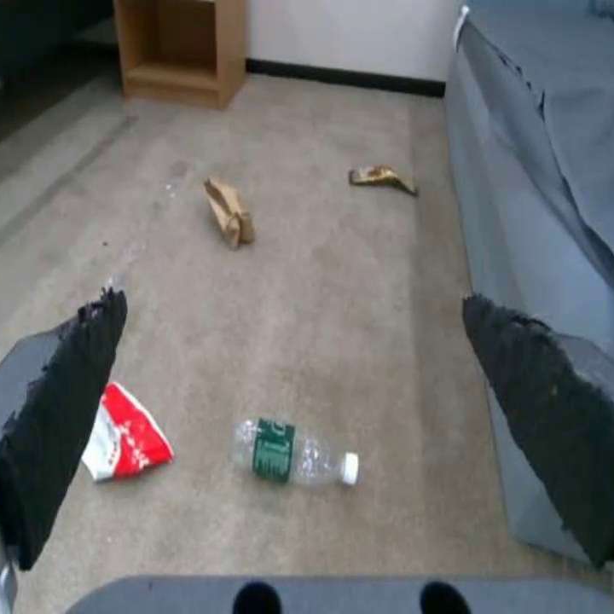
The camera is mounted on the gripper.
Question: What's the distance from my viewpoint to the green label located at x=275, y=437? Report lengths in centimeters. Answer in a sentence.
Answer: The range from the camera to the green label located at x=275, y=437 is 58.3cm.

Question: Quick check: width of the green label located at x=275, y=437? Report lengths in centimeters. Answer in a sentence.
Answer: Width-wise, the green label located at x=275, y=437 comes in at 5.3cm.

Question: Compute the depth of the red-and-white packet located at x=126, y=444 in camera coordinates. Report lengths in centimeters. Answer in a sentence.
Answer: The red-and-white packet located at x=126, y=444 appears at a camera distance of 59.9cm.

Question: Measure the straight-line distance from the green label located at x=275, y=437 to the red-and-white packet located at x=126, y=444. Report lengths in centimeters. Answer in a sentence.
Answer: The green label located at x=275, y=437 and the red-and-white packet located at x=126, y=444 sit about 21.5cm from each other.

